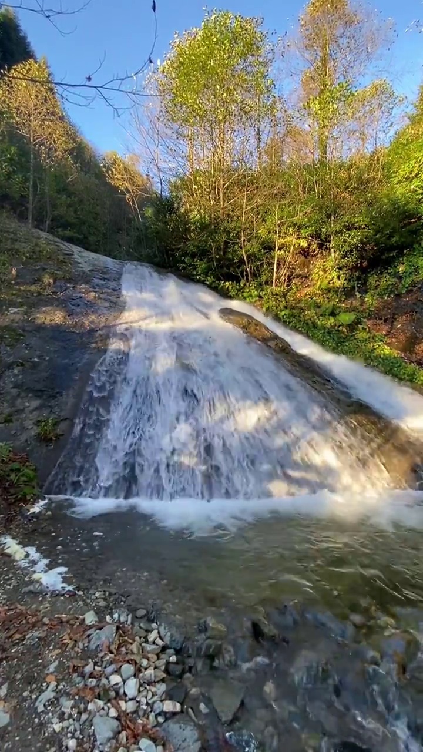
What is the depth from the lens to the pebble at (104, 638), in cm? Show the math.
Opposite edges: (88, 646), (116, 631)
True span across the line of sight ≈ 20.1 cm
Apparent span = √((116 - 88)² + (646 - 631)²) = 32 px
Focal length ≈ 430 px
Distance from the camera = focal length · true span / apparent span = 430 · 20.1 / 32 = 270.1 cm
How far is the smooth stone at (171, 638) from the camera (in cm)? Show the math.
Opposite edges: (158, 626), (182, 645)
True span across the line of sight ≈ 19.8 cm
Apparent span = √((182 - 158)² + (645 - 626)²) = 31 px
Distance from the camera = focal length · true span / apparent span = 430 · 19.8 / 31 = 274.6 cm
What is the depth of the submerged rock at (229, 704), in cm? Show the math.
Opposite edges: (227, 680), (227, 724)
True span across the line of sight ≈ 24.2 cm
Apparent span = 724 - 680 = 44 px
Distance from the camera = focal length · true span / apparent span = 430 · 24.2 / 44 = 236.5 cm
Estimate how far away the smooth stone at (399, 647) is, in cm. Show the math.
Opposite edges: (382, 644), (421, 644)
True span across the line of sight ≈ 24.4 cm
Apparent span = 421 - 382 = 39 px
Distance from the camera = focal length · true span / apparent span = 430 · 24.4 / 39 = 269.0 cm
